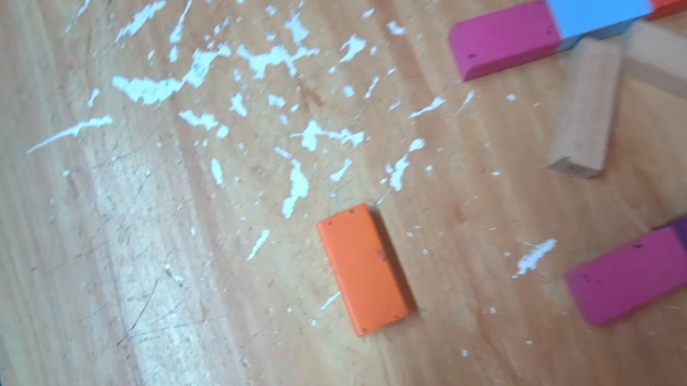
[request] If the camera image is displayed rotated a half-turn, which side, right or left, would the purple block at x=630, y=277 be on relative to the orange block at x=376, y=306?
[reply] left
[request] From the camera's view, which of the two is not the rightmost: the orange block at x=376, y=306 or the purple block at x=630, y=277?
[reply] the orange block
